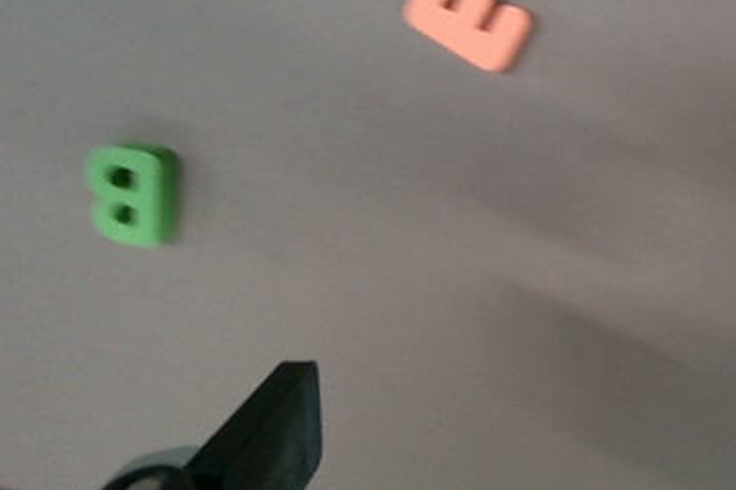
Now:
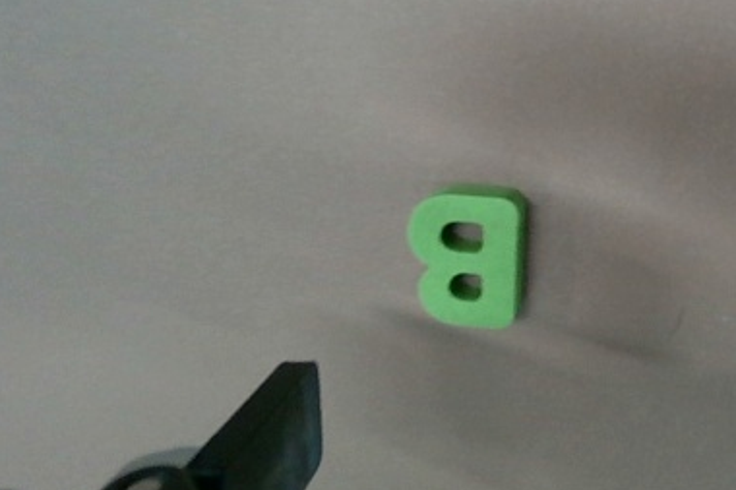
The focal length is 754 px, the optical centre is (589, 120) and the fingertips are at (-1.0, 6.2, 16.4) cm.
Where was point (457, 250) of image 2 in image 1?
[117, 187]
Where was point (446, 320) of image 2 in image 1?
[113, 239]
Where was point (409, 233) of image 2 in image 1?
[83, 172]
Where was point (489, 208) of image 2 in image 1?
[137, 158]
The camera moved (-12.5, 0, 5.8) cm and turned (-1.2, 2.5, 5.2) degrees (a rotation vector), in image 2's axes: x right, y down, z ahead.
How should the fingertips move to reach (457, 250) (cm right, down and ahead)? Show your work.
Same point in image 1: (117, 187)
Lens distortion: small
Corrected for the turn = (117, 187) rotated by (1.2, -2.5, -5.2) degrees = (79, 218)
Shift in x = 79 - 457 = -378 px
Pixels from centre = 79 - 589 = -510 px
Depth = (focal length * move right - pixels from centre * move ahead) / shift = (754 * (-12.5) - (-510) * 5.8) / (-378) = (-9425 - (-2958)) / (-378) = -6467 / (-378) = 17.1 cm
Right of the camera = (x - centre x) * depth / focal length = (457 - 589) * 17.1 / 754 = -3.0 cm
Down from the camera = (y - centre y) * depth / focal length = (250 - 120) * 17.1 / 754 = 2.9 cm
Offset = (right, down, depth) - fingertips = (-3.0, 2.9, 17.1) - (-1.0, 6.2, 16.4) = (-2.0, -3.3, 0.7) cm
Between the fingers? no
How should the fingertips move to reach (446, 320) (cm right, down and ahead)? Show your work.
Same point in image 1: (113, 239)
Lens distortion: small
Corrected for the turn = (113, 239) rotated by (1.2, -2.5, -5.2) degrees = (80, 271)
Shift in x = 80 - 446 = -366 px
Pixels from centre = 80 - 589 = -509 px
Depth = (focal length * move right - pixels from centre * move ahead) / shift = (754 * (-12.5) - (-509) * 5.8) / (-366) = (-9425 - (-2952.2)) / (-366) = -6472.8 / (-366) = 17.7 cm
Right of the camera = (x - centre x) * depth / focal length = (446 - 589) * 17.7 / 754 = -3.4 cm
Down from the camera = (y - centre y) * depth / focal length = (320 - 120) * 17.7 / 754 = 4.7 cm
Offset = (right, down, depth) - fingertips = (-3.4, 4.7, 17.7) - (-1.0, 6.2, 16.4) = (-2.4, -1.5, 1.3) cm
Between the fingers? maybe
